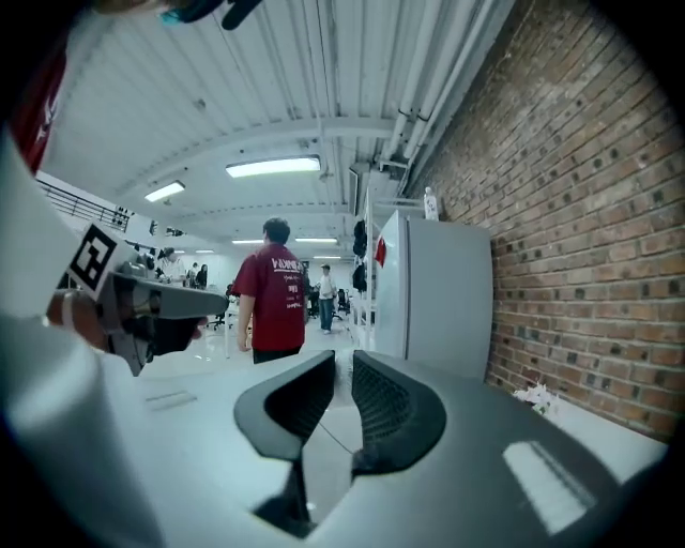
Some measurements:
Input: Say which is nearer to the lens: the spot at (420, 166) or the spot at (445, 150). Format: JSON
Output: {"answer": "spot at (445, 150)"}
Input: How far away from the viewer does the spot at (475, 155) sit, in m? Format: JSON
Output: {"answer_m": 0.70}
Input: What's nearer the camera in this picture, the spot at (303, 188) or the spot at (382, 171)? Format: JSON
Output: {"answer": "spot at (382, 171)"}
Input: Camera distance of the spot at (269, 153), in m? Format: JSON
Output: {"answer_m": 1.69}
